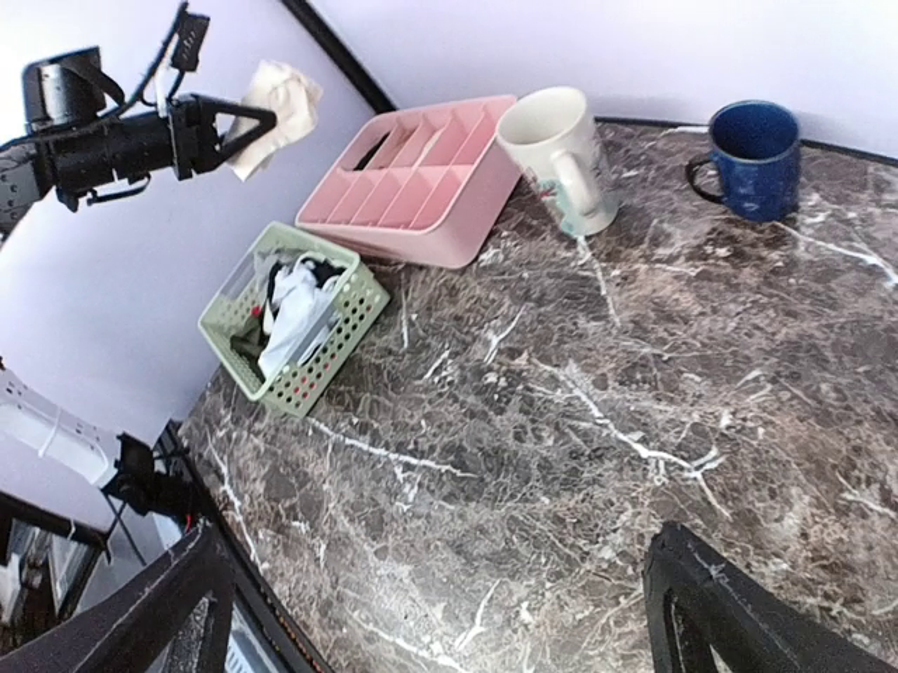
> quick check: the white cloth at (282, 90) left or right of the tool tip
Left
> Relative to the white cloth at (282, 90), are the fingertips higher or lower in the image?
Lower
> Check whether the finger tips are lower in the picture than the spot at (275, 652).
No
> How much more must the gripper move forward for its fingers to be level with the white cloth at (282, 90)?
~0.386 metres
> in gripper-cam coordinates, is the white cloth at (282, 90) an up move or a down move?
Up
